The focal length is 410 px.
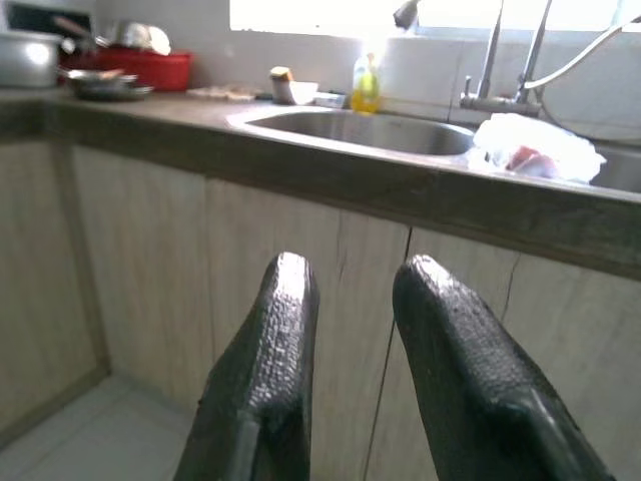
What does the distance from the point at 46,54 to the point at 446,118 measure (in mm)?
1006

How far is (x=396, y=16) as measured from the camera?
0.783 metres

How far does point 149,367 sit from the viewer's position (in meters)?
1.104

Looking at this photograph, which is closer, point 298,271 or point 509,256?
point 298,271

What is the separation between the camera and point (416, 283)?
0.293ft

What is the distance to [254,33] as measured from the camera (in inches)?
47.30

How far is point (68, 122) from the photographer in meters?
0.848

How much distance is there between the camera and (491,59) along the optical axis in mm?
829

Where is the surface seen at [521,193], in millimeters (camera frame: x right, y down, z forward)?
(236, -49, 476)

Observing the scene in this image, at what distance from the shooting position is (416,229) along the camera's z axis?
56.5cm

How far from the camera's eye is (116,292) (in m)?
1.042

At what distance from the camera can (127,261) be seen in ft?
3.163

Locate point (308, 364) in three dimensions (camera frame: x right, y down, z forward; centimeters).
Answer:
(-0.2, 2.1, 6.7)

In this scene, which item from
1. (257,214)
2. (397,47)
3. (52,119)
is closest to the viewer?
(257,214)

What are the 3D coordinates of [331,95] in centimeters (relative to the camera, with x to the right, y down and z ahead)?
(3.0, -36.9, 107.6)

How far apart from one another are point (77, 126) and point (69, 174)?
0.165 meters

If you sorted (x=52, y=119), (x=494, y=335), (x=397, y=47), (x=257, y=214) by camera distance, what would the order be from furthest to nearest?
1. (x=397, y=47)
2. (x=52, y=119)
3. (x=257, y=214)
4. (x=494, y=335)

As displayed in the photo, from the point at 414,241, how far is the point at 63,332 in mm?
964

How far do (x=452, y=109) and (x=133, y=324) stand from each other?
3.209 feet

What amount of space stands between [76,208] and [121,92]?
0.307 m

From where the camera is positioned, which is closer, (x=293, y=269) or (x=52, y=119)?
(x=293, y=269)

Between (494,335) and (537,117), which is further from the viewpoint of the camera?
(537,117)

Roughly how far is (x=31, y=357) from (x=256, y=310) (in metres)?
1.195
